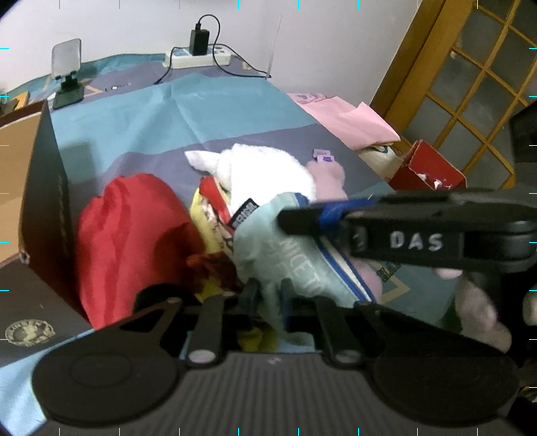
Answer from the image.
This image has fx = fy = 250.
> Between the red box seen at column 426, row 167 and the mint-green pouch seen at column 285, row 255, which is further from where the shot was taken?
the red box
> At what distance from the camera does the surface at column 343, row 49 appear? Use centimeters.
79.1cm
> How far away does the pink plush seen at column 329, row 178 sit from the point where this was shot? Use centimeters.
20.3cm
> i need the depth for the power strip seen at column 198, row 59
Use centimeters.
47.4cm
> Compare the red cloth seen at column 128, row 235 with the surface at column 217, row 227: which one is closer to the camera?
the red cloth seen at column 128, row 235
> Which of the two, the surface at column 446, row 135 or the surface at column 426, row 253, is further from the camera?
the surface at column 446, row 135
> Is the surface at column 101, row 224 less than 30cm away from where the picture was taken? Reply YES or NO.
YES
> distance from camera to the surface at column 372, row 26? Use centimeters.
73.0cm
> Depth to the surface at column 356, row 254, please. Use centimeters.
9.6cm
